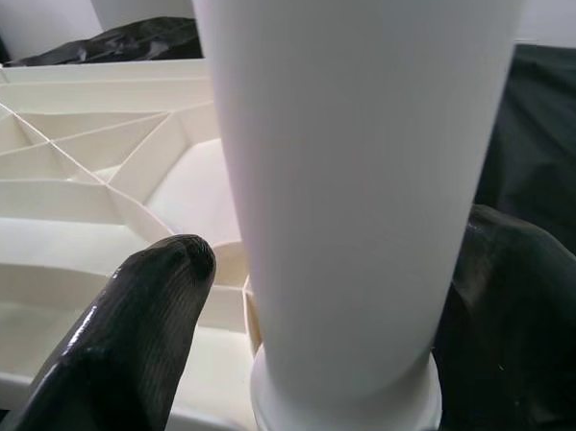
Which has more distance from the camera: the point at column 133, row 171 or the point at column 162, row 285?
the point at column 133, row 171
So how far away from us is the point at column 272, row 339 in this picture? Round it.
8 centimetres
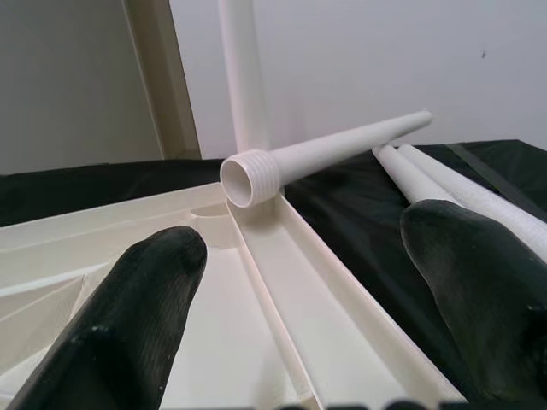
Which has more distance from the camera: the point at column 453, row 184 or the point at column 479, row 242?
the point at column 453, row 184
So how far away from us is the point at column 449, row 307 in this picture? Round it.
8 centimetres
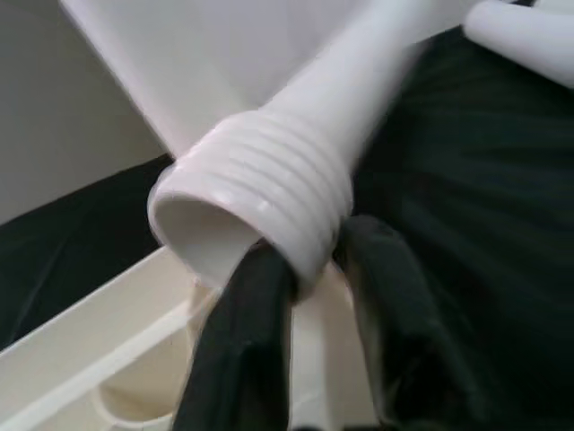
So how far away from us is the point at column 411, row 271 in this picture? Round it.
7 centimetres
